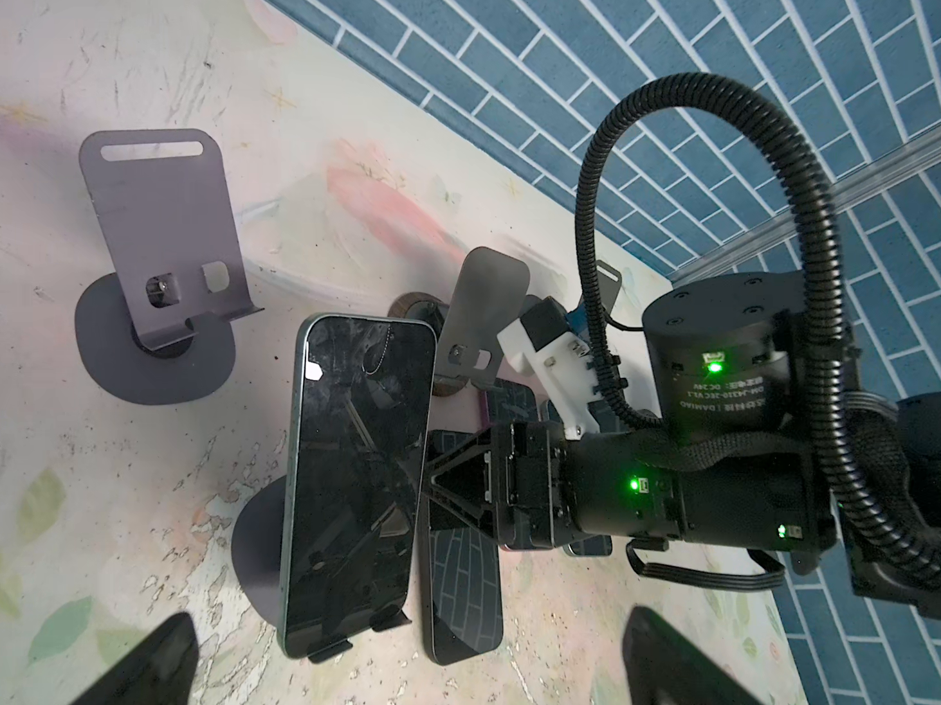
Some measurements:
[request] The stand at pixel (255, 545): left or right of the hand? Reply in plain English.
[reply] In the photo, the stand at pixel (255, 545) is found to the left of the gripper.
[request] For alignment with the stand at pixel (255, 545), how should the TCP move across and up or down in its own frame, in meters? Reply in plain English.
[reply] In gripper coordinates, pointing the fingers straight at the stand at pixel (255, 545) calls for a shift of 0.086 meters to the left and 0.108 meters down.
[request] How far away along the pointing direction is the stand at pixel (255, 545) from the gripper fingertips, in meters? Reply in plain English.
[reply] The forward distance from the fingertips along the tool axis to the stand at pixel (255, 545) is 0.126 meters.
